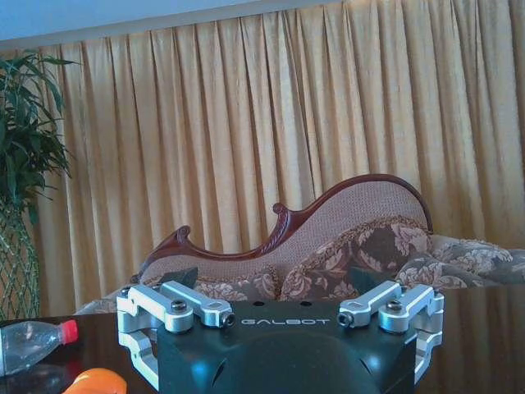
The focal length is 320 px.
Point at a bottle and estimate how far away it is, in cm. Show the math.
Pixel: (34, 341)
Edges: (32, 321), (40, 360)
Size in pixels = √((40 − 32)² + (360 − 321)²) = 40 px
Real size ≈ 5.7 cm
Depth = focal length × real size / size in pixels = 320 × 5.7 / 40 = 45.6 cm
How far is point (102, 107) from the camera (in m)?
2.413
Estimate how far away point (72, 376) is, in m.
0.412
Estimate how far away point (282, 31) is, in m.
2.285
